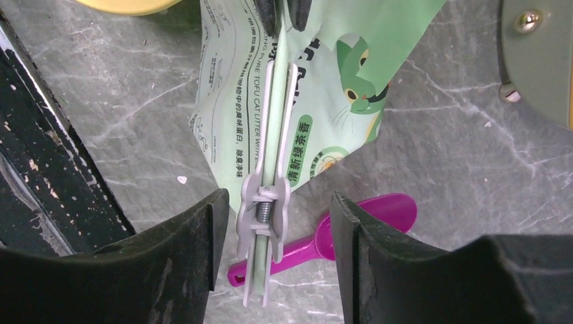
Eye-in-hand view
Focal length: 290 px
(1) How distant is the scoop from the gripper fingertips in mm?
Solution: approximately 214 mm
